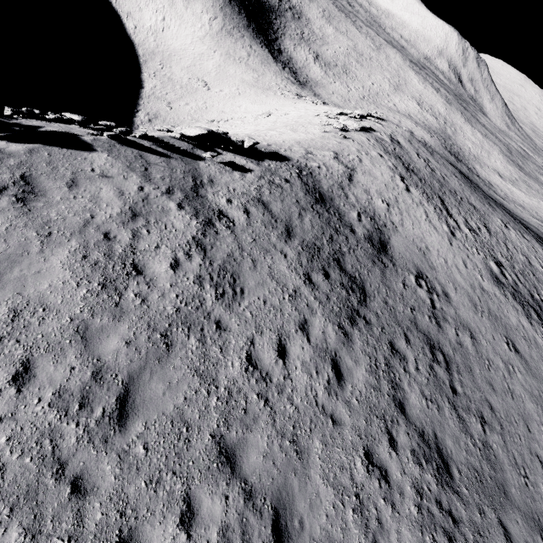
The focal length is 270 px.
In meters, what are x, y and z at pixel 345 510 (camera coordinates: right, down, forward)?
(1.73, 5.57, 6.34)

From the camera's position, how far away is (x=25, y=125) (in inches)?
410

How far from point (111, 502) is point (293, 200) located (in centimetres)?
1179

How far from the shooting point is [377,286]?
12.0 metres

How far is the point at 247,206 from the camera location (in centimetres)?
1135

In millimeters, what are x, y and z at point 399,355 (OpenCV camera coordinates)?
(4755, 3112, 10109)

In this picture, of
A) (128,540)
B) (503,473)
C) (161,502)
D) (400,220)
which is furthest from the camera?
(400,220)

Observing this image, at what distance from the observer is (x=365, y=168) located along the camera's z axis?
20.0 meters

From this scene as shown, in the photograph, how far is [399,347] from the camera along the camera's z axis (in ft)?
33.9

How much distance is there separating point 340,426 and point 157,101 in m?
57.9

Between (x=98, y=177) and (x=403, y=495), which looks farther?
(x=98, y=177)

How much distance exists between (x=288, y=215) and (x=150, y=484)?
32.9ft

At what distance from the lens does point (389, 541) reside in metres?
6.37

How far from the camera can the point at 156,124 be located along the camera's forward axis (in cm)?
4275

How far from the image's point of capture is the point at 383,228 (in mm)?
15430

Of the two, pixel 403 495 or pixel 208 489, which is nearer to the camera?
pixel 208 489

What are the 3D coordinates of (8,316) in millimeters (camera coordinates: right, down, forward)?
(-5507, 931, 5676)

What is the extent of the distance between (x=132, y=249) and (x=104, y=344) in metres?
2.90

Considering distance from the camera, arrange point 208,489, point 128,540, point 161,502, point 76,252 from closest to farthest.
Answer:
point 128,540 < point 161,502 < point 208,489 < point 76,252

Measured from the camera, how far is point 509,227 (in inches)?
1102

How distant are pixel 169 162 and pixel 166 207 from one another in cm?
337

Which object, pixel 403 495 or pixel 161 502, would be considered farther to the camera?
pixel 403 495

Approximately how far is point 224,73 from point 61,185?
61.8 meters
